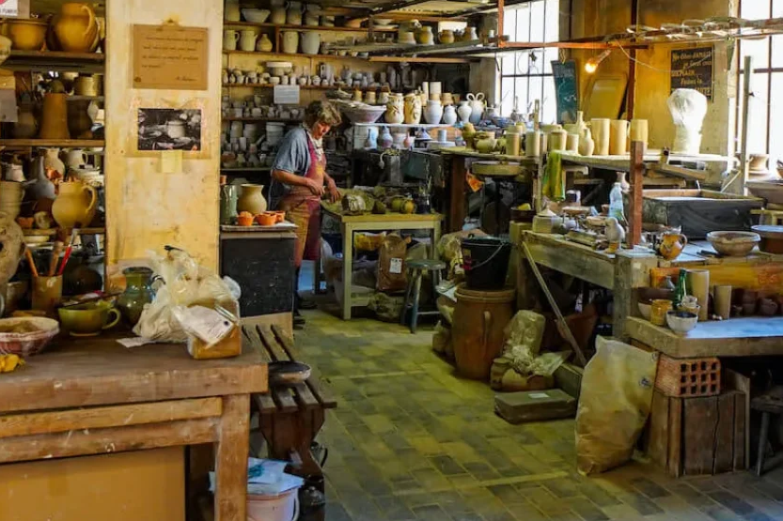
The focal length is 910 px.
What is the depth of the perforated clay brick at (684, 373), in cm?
483.6
